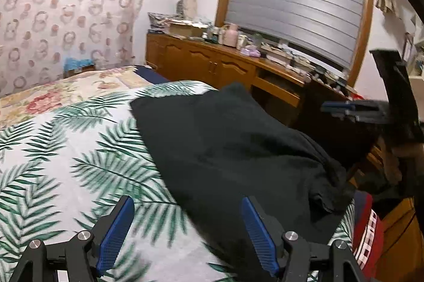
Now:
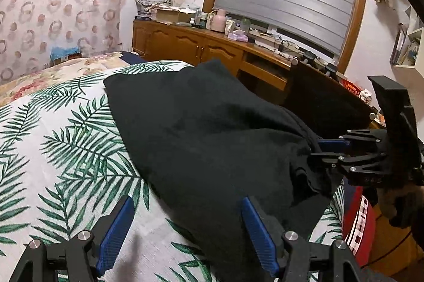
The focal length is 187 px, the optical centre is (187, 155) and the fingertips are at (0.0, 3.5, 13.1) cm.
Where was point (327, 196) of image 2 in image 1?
[338, 215]
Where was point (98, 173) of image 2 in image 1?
[135, 200]
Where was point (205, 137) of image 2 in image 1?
[236, 166]
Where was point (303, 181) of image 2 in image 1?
[320, 204]
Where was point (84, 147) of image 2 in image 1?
[118, 172]
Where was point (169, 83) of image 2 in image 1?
[194, 107]
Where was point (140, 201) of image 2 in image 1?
[177, 226]
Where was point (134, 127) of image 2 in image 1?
[167, 154]
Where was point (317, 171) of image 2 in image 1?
[330, 192]
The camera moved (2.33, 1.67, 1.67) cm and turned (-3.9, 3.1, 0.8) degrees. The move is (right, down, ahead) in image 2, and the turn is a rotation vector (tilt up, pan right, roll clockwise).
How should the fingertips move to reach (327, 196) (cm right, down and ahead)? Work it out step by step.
In image 1: (338, 215)
Lens distortion: too large to triangulate
Estimated depth ≈ 18.8 cm
Right of the camera ≈ 18.2 cm
Down from the camera ≈ 5.4 cm
Offset = (right, down, depth) - fingertips = (18.2, 5.4, 18.8) - (0.0, 3.5, 13.1) = (18.2, 1.9, 5.7) cm
Would closing now pinch that exact spot? no
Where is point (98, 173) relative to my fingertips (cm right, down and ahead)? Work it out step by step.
In image 1: (135, 200)
Lens distortion: too large to triangulate
Estimated depth ≈ 16.7 cm
Right of the camera ≈ -8.8 cm
Down from the camera ≈ 1.8 cm
Offset = (right, down, depth) - fingertips = (-8.8, 1.8, 16.7) - (0.0, 3.5, 13.1) = (-8.8, -1.7, 3.6) cm
Would closing now pinch that exact spot? no
